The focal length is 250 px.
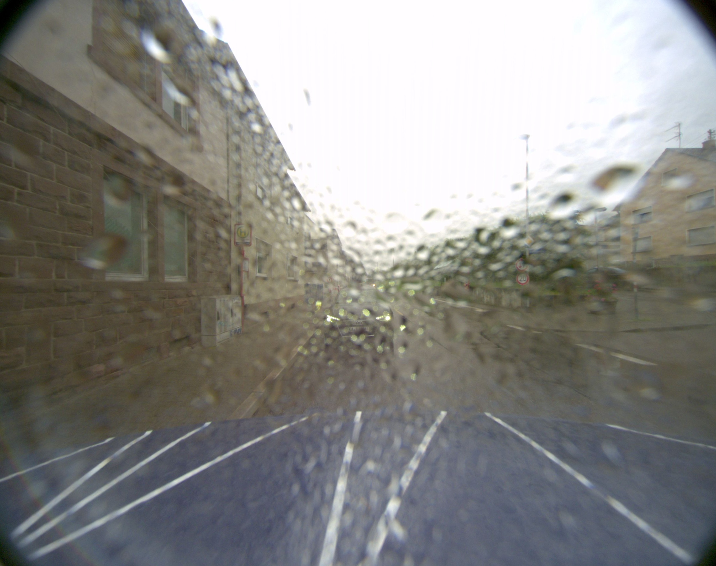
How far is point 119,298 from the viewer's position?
3.74 m

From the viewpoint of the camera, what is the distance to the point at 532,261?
14023 millimetres

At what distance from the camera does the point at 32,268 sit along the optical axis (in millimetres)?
2759

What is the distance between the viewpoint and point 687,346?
577cm

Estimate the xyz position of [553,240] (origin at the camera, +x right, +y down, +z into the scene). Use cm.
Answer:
(934, -216, 1210)

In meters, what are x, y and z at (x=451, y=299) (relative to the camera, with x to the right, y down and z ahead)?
(7.64, 1.16, 20.85)

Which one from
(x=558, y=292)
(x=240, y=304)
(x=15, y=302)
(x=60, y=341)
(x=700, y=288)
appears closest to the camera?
(x=15, y=302)

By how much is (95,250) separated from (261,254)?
6.35 metres

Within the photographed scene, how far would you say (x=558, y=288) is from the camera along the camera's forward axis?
1234 cm

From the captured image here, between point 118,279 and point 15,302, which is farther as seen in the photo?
point 118,279

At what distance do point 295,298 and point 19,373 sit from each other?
11738 mm

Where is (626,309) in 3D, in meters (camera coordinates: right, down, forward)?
(10.40, 0.91, 9.81)

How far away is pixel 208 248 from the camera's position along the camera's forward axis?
611cm

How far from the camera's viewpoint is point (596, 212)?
12.0m

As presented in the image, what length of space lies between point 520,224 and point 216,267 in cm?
1532

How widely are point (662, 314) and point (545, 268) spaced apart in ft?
15.1

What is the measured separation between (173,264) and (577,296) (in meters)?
15.6

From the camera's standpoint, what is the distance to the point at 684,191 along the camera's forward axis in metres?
20.3

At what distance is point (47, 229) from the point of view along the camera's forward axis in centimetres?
293

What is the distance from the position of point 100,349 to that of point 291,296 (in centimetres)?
997

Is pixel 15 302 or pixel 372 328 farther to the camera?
pixel 372 328

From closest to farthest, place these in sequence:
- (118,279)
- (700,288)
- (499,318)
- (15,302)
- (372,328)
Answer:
(15,302) → (118,279) → (372,328) → (499,318) → (700,288)

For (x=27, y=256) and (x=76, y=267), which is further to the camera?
(x=76, y=267)
